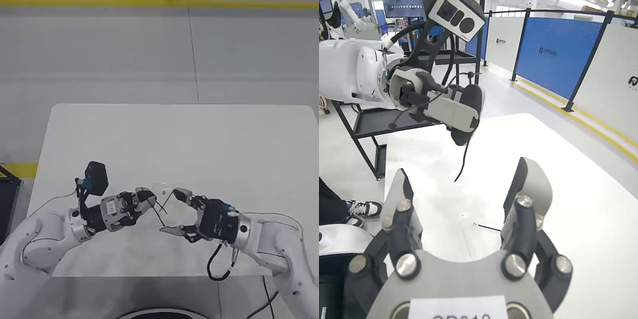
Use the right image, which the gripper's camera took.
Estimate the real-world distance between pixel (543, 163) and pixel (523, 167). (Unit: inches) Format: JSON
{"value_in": 14.6}
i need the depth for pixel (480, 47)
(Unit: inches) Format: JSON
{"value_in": 25.2}
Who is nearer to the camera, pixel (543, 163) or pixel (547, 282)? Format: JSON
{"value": "pixel (547, 282)"}
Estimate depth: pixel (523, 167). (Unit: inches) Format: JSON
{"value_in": 3.9}
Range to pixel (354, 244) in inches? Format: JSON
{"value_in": 16.5}
